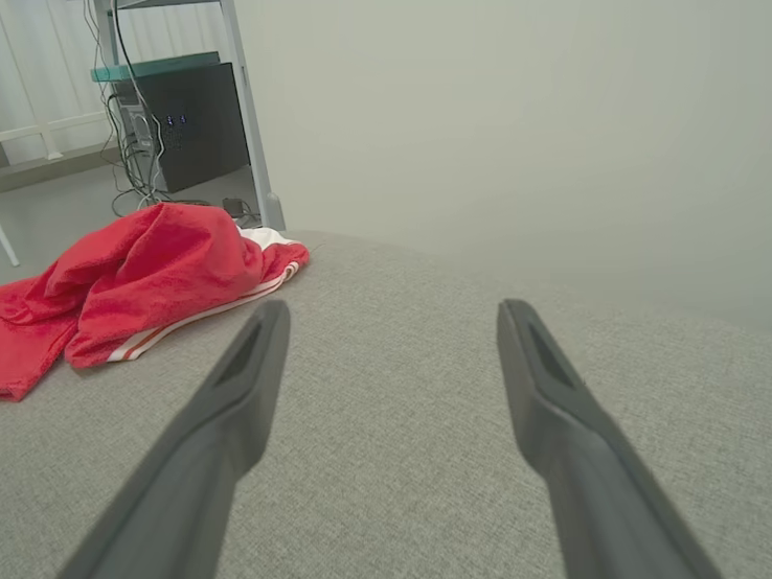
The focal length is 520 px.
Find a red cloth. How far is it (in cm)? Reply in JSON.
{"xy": [166, 265], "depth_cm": 35.5}
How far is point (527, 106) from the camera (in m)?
0.676
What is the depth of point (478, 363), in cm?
30.3
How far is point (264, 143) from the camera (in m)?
1.068
